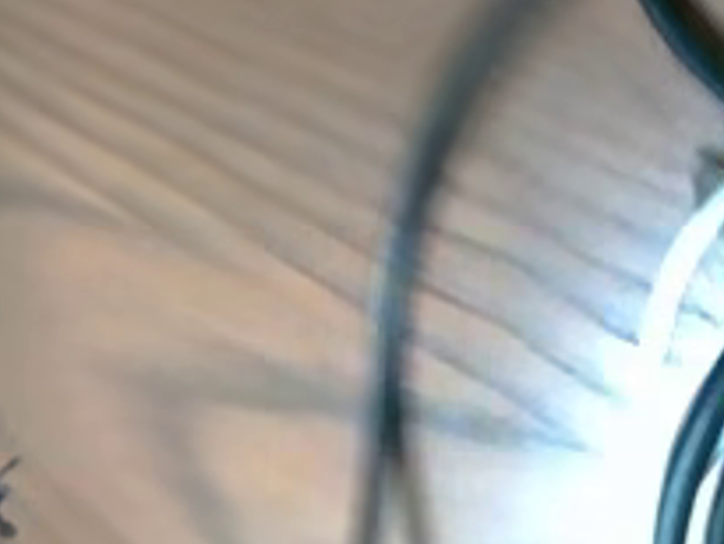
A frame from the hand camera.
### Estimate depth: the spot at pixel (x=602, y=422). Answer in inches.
7in

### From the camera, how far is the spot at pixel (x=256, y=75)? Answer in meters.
0.22m

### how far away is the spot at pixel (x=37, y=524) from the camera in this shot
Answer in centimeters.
29cm

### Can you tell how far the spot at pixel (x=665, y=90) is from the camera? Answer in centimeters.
17cm

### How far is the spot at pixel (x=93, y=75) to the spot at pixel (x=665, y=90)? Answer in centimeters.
13cm

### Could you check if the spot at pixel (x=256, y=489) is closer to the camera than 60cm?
yes

